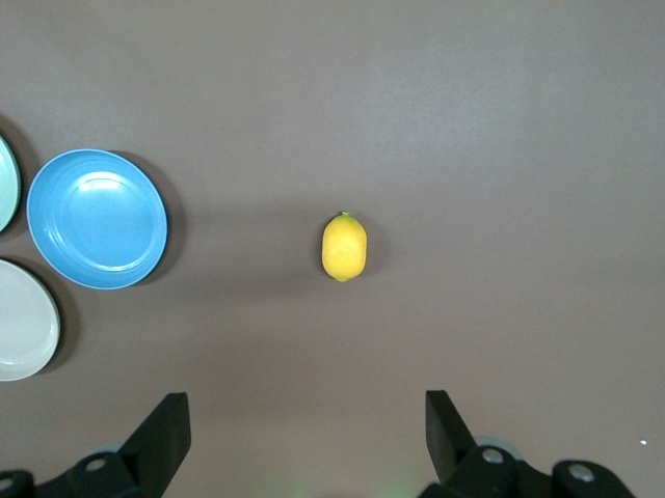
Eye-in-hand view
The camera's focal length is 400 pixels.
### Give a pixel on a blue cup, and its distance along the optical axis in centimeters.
The camera can't see the blue cup from here.

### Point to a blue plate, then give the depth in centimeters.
column 96, row 219, 57 cm

